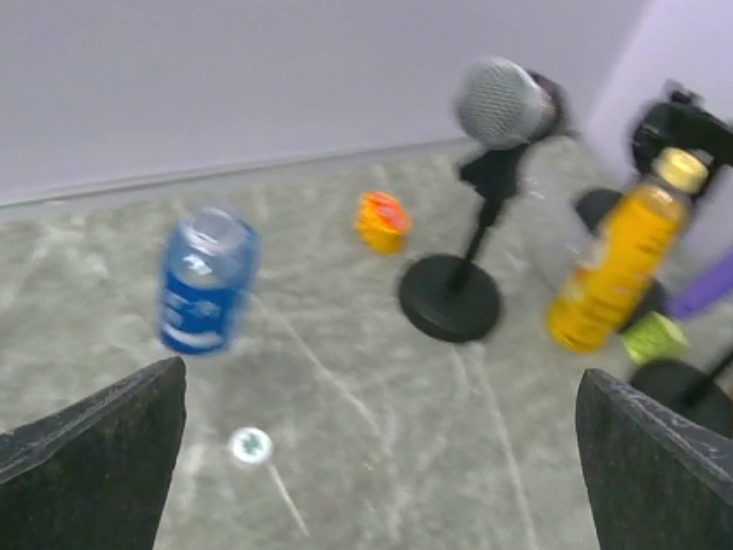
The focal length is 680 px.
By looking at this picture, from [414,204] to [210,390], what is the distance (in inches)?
13.17

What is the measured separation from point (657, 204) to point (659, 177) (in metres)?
0.023

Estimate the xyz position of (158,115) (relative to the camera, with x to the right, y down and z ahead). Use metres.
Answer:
(-0.195, -0.150, 0.653)

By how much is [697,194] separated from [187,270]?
18.89 inches

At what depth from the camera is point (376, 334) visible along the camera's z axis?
625mm

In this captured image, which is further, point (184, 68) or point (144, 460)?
point (184, 68)

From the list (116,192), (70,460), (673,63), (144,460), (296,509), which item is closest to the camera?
(70,460)

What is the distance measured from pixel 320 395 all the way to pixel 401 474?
0.311 feet

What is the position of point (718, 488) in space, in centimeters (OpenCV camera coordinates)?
(4.3, 2.6, 7.9)

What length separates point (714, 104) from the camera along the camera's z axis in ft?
2.627

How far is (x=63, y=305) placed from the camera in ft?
1.889

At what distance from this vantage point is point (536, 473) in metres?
0.557

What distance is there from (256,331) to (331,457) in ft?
0.445

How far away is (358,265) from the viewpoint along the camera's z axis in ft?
2.245

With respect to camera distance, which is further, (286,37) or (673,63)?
(673,63)

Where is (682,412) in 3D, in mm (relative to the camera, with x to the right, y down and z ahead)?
(298, 130, 616)

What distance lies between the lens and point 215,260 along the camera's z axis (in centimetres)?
40.2

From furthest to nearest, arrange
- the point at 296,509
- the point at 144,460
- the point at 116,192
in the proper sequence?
1. the point at 116,192
2. the point at 296,509
3. the point at 144,460

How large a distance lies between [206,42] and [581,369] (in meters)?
0.464

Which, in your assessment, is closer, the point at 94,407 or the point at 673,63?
the point at 94,407

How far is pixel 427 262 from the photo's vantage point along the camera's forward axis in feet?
2.243

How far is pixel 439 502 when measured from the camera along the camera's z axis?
1.708 ft

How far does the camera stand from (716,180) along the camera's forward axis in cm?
61.1
